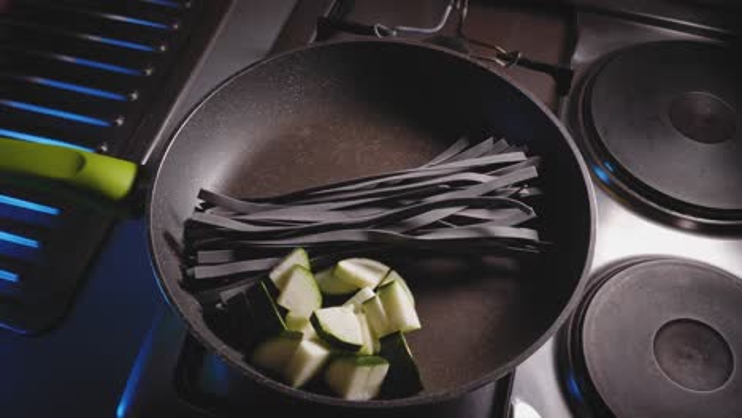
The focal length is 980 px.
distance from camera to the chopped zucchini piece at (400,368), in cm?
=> Around 64.5 cm.
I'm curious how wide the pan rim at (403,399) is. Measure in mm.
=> Around 275 mm.
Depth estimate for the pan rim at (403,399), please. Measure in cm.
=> Around 61.2 cm.
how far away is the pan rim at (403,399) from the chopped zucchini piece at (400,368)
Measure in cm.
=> Around 3.7 cm.
